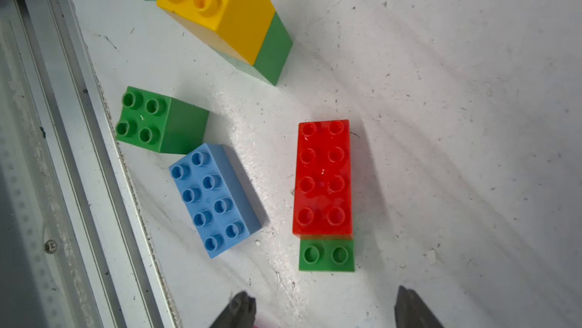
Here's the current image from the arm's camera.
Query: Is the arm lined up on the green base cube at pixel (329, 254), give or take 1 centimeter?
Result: No.
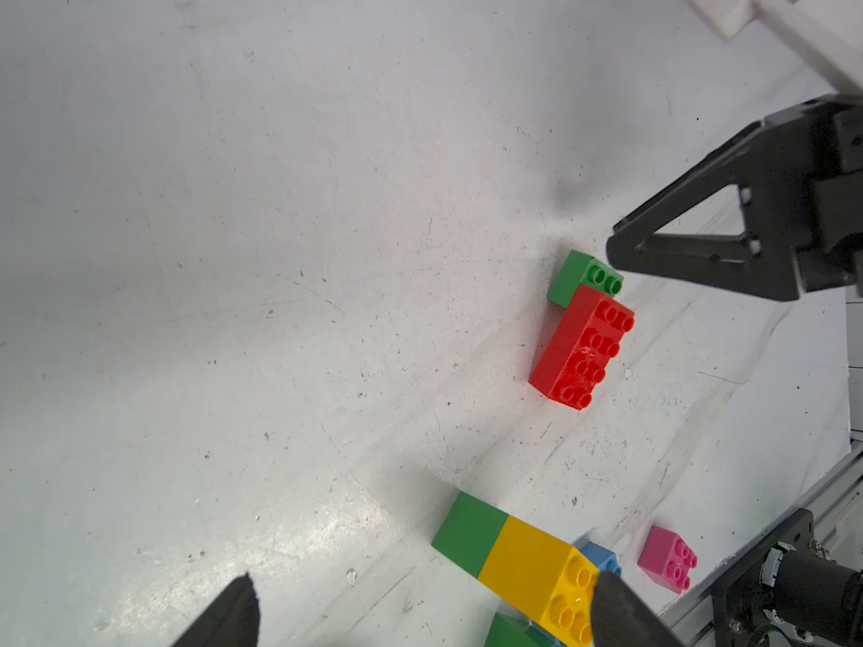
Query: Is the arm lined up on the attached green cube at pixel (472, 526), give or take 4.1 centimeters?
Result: No.
